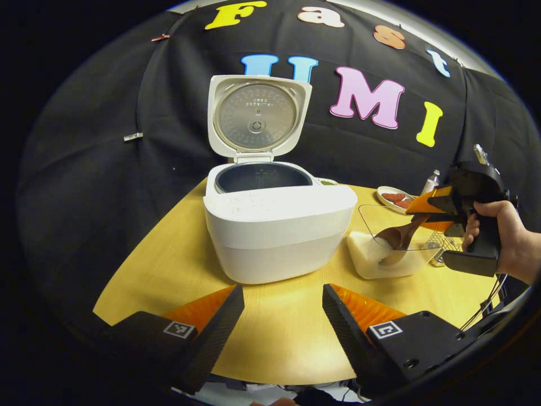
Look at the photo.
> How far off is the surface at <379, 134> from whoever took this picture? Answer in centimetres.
65.8 cm
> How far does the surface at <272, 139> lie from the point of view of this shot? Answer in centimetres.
43.7 cm
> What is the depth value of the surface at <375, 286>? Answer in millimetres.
291 mm
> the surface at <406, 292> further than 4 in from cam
yes
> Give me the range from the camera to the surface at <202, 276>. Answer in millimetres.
305 mm
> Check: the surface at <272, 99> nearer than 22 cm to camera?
no
